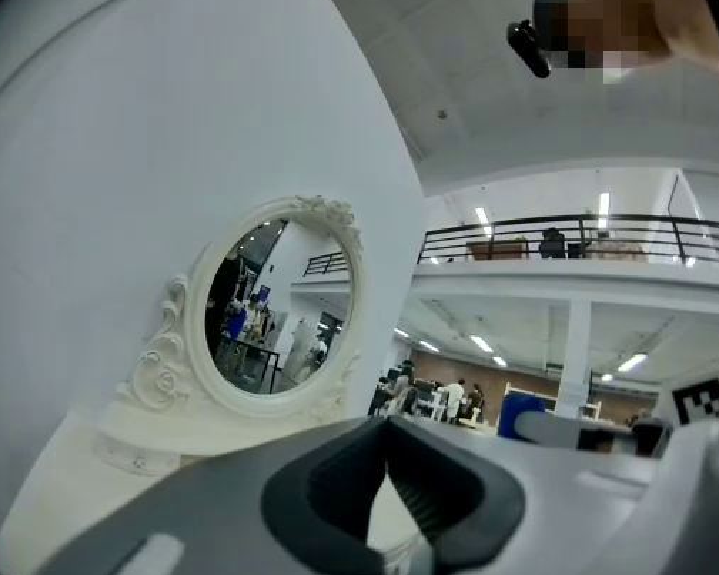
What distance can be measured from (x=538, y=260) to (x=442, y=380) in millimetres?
4556

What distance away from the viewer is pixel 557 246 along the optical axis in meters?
2.456

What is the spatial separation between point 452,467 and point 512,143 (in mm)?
4857

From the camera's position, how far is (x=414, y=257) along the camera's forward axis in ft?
3.491

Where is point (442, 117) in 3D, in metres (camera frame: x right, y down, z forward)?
(1.510, -3.334, 3.444)

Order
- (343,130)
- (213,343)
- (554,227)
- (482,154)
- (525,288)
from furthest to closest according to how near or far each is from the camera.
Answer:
(482,154) → (554,227) → (525,288) → (343,130) → (213,343)

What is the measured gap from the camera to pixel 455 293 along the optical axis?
113.54 inches

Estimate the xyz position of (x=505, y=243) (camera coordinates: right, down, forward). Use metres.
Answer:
(2.182, -0.717, 2.817)

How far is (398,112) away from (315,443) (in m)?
5.140

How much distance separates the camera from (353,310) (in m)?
0.788

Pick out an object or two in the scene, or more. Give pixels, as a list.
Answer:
- mirror [276, 307]

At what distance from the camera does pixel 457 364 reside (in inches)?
220.91

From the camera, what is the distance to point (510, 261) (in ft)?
7.933

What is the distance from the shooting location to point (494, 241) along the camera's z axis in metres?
2.889

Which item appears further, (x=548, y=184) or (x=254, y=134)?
(x=548, y=184)

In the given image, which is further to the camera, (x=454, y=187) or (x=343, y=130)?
(x=454, y=187)

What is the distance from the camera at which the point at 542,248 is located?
2589 mm

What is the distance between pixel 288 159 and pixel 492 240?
3.218 m
